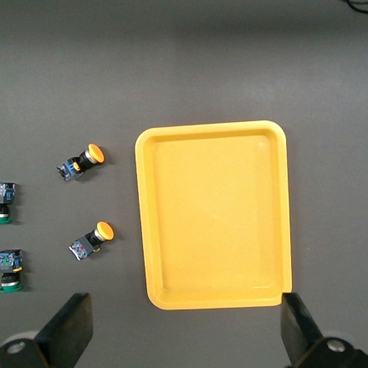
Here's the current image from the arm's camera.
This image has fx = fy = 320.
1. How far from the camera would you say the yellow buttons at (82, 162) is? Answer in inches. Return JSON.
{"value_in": 23.5}
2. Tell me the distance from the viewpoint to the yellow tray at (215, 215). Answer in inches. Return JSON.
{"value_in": 23.6}
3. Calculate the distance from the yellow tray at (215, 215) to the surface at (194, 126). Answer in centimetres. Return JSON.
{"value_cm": 16.7}
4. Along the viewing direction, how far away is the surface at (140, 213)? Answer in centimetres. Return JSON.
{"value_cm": 59.1}
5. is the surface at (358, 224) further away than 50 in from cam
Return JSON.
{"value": false}
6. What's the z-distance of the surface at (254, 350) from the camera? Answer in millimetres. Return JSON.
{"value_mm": 614}
